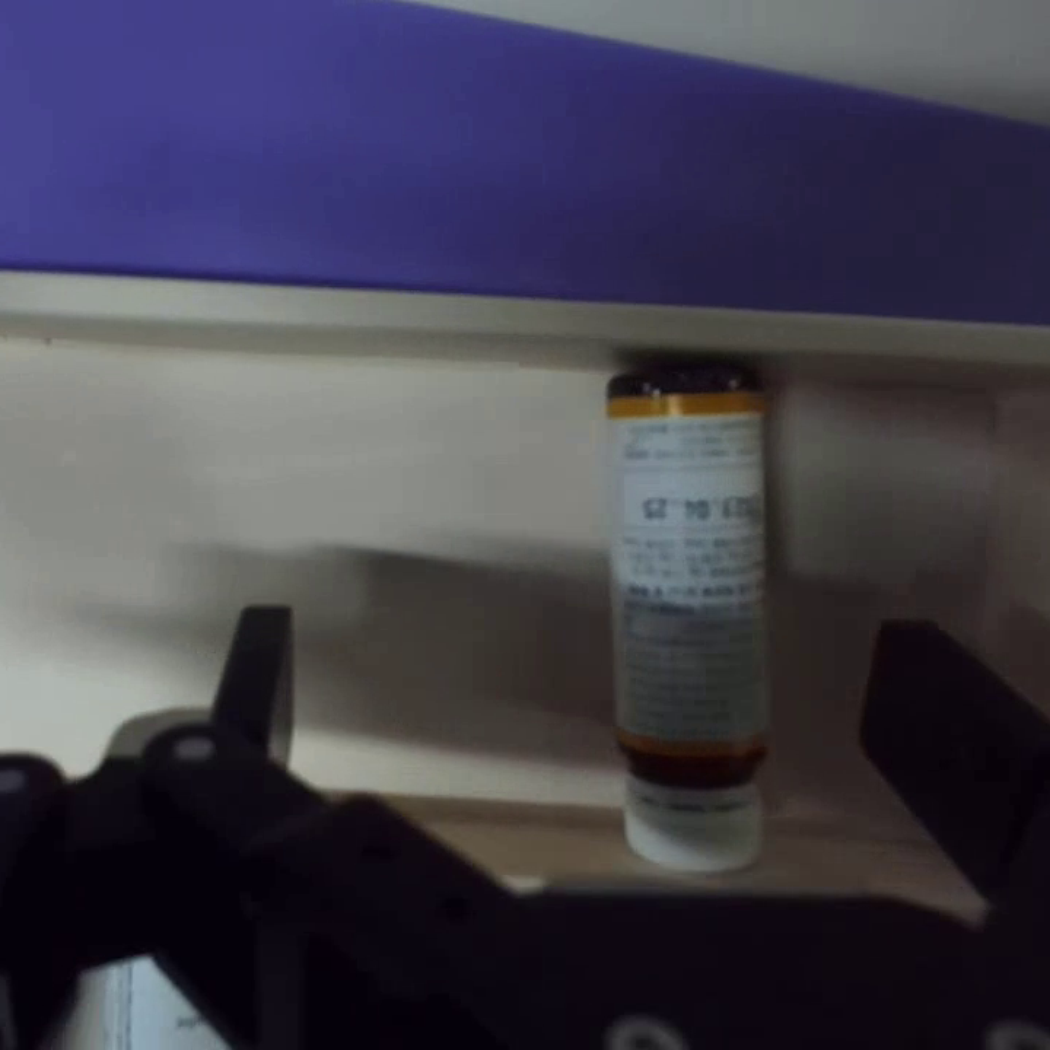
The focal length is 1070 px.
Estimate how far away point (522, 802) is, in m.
0.187
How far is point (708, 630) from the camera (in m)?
0.166
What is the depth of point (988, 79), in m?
0.183
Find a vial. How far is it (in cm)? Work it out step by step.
Location: (687, 410)
Edge pixels: (685, 363), (688, 870)
Apparent size = √((688 − 685)² + (870 − 363)²) = 507 px
Physical size ≈ 8.1 cm
Distance from the camera = focal length × physical size / apparent size = 1070 × 8.1 / 507 = 17.1 cm
